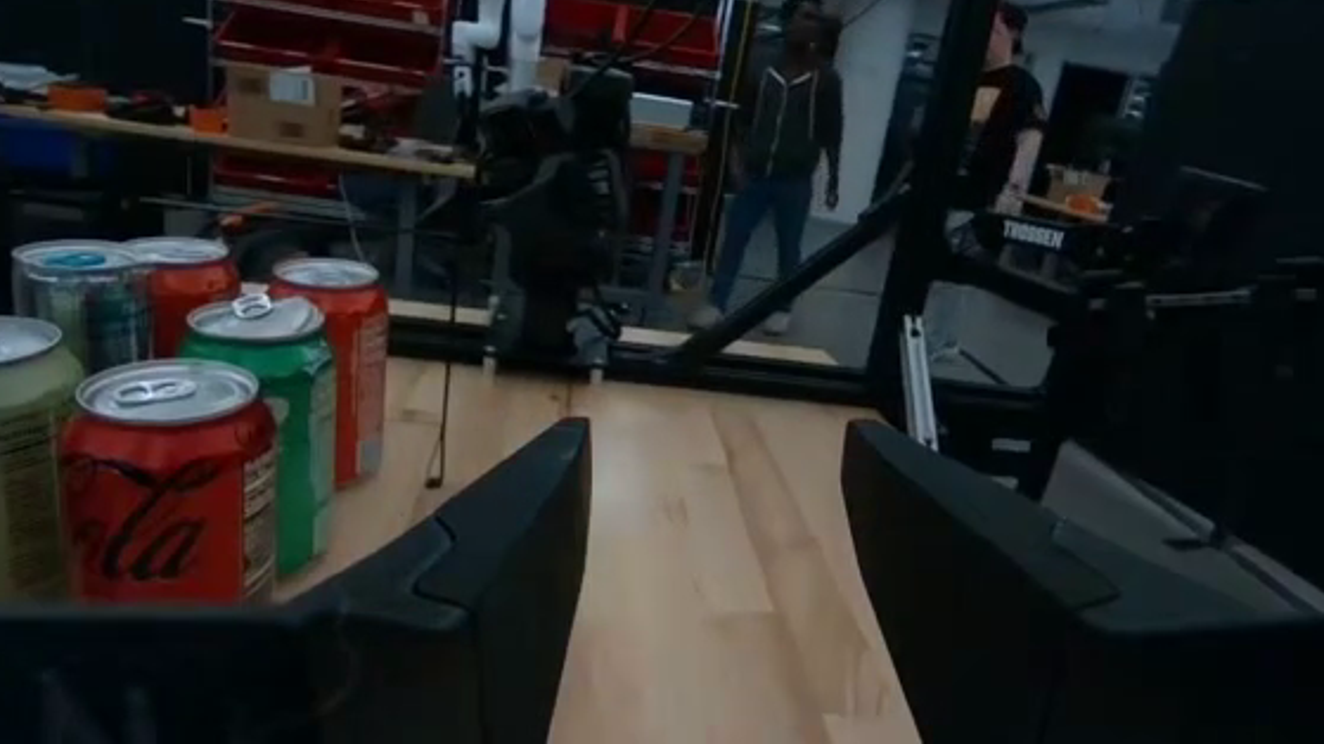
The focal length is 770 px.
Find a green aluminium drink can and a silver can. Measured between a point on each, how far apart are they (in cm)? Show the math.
Green aluminium drink can: pixel (256, 332), depth ≈ 32.0 cm
Silver can: pixel (76, 278), depth ≈ 33.2 cm
Offset across the image ≈ 8.9 cm
Depth offset = 33.2 - 32.0 = 1.2 cm
Total distance = sqrt(offset across the image^2 + depth offset^2) = sqrt(8.9^2 + 1.2^2) = 9.0 cm
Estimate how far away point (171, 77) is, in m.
3.36
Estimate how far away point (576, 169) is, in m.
0.57
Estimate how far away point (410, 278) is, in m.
3.26
